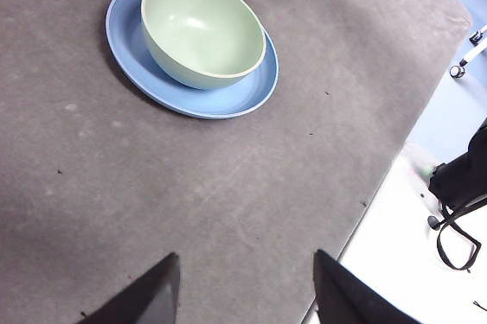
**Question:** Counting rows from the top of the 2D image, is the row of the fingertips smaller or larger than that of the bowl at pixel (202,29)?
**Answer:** larger

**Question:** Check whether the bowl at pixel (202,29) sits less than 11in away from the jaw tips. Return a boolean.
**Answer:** false

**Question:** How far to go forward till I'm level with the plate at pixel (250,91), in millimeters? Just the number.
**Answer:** 367

